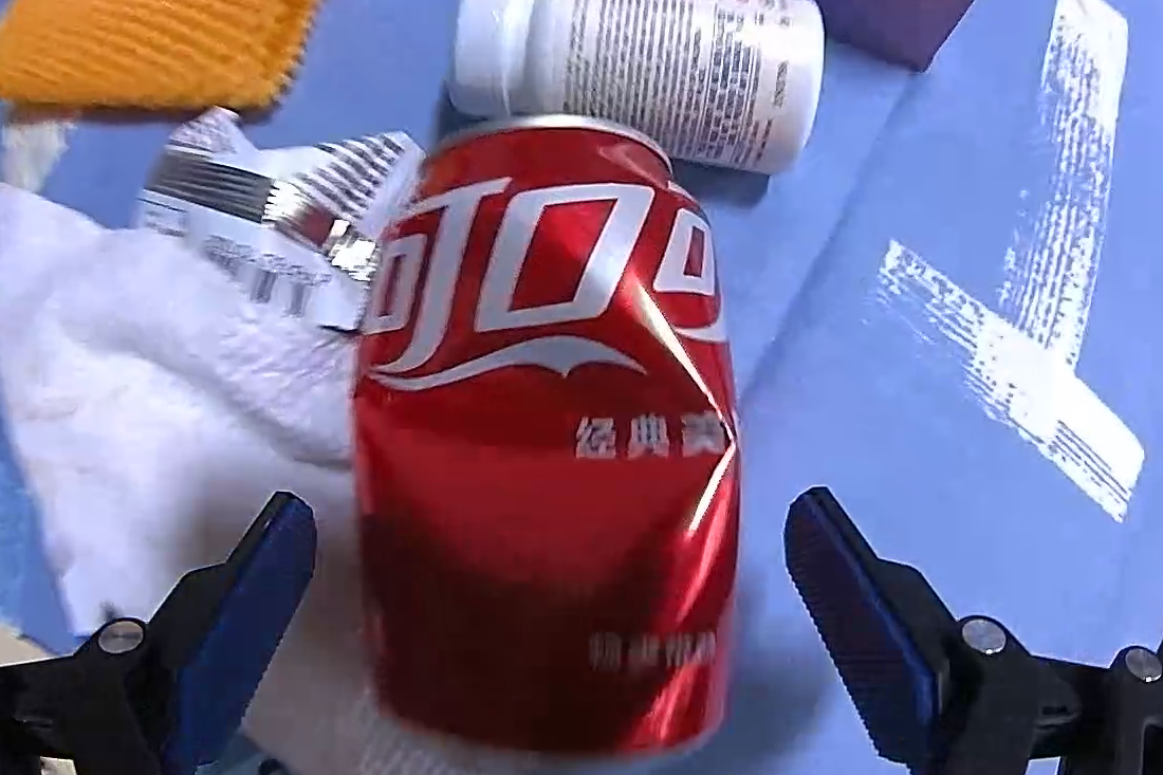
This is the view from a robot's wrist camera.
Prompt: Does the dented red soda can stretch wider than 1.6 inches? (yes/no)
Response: Yes

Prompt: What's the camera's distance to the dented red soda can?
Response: About 4.0 inches

